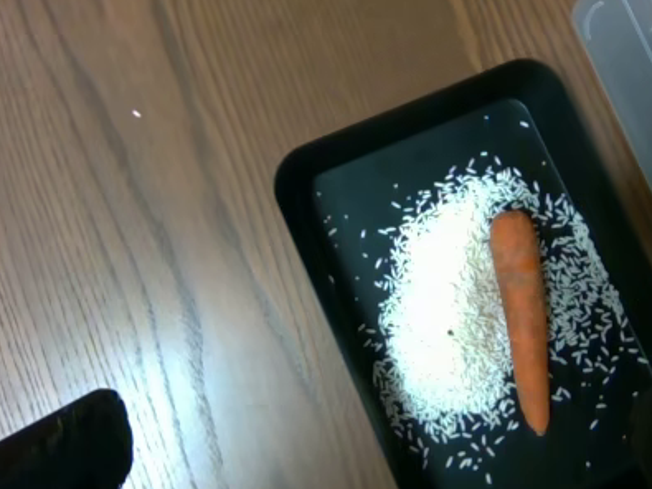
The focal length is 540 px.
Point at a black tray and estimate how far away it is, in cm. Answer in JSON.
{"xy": [380, 161], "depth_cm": 35.4}
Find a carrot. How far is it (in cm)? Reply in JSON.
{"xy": [515, 245], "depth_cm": 32.6}
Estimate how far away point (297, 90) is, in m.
0.360
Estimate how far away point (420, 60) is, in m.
0.367
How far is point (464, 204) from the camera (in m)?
0.352
